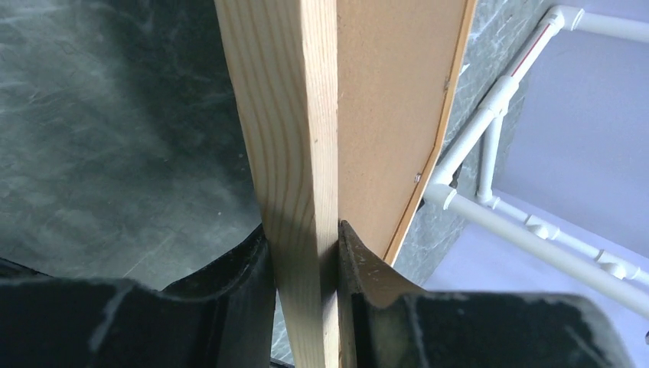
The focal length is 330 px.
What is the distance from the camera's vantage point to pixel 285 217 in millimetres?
107

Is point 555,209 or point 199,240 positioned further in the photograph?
point 555,209

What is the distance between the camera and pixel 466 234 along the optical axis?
96.1 cm

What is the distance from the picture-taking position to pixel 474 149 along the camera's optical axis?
0.623 m

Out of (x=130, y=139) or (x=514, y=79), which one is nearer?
(x=130, y=139)

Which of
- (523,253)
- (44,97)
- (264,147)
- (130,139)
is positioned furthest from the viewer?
(523,253)

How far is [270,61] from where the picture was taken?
0.272ft

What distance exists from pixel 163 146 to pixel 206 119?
0.092 feet

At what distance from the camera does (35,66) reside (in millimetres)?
128

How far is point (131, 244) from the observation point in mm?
195

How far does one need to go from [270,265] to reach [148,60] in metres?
0.117

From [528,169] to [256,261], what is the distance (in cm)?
96.9

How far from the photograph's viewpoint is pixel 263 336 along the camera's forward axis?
3.86 inches

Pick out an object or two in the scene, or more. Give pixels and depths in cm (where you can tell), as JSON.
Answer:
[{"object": "board", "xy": [390, 92]}, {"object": "wooden moulding", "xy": [287, 115], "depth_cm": 8.8}]

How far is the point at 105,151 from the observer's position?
0.161m

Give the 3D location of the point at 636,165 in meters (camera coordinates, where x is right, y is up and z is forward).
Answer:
(0.638, 0.041, 0.666)

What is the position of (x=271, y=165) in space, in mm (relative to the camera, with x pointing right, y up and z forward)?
(-16, 6, 100)

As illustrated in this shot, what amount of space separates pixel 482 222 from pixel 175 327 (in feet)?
1.504
